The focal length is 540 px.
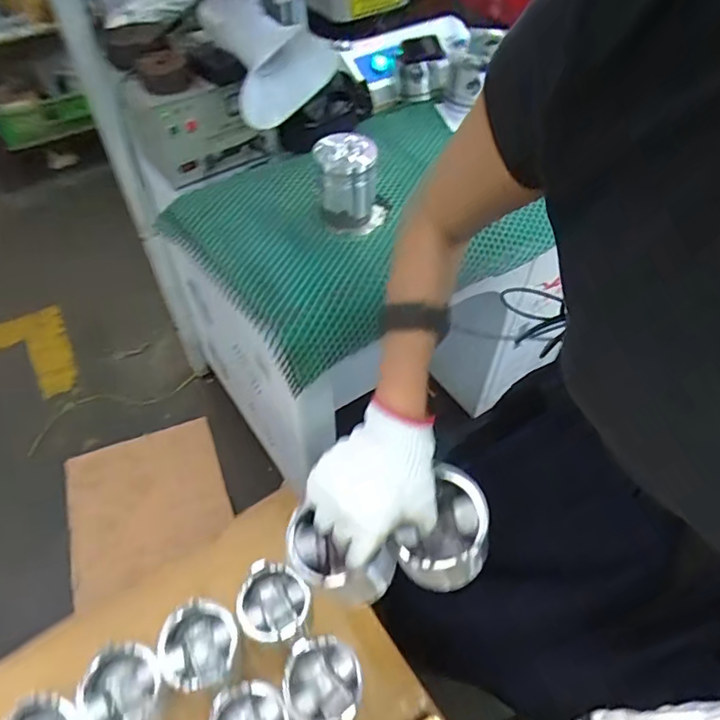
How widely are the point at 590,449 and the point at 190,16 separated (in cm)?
88.3

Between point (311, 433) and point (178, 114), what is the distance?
654 mm

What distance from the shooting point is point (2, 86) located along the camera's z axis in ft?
7.140

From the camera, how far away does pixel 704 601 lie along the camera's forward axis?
407 mm

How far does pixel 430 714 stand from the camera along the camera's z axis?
67.6 cm

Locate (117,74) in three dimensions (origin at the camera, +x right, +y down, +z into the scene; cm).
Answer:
(-37.2, -43.9, 83.0)

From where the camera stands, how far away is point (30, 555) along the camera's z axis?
1.654 meters

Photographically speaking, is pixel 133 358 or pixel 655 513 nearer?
pixel 655 513

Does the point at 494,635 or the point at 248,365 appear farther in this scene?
the point at 248,365

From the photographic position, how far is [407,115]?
1.088 m

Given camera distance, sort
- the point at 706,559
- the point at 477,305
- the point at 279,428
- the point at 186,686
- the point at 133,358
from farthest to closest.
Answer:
the point at 133,358 → the point at 279,428 → the point at 477,305 → the point at 186,686 → the point at 706,559

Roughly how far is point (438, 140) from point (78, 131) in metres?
1.768

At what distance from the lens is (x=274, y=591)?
0.720m

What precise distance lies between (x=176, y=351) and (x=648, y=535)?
1605mm

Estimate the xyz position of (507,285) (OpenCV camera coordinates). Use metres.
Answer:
(0.281, -0.142, 1.031)

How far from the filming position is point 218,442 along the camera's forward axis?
60.02 inches

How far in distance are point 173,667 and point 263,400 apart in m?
0.529

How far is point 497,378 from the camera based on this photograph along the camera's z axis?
1.342 m

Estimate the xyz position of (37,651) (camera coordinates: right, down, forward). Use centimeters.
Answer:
(-46.8, 42.4, 78.4)

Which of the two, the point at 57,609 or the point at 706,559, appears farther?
the point at 57,609

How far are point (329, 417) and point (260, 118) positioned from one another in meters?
0.595

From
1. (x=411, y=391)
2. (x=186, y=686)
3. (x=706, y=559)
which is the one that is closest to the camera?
(x=706, y=559)

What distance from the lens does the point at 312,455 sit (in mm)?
1189
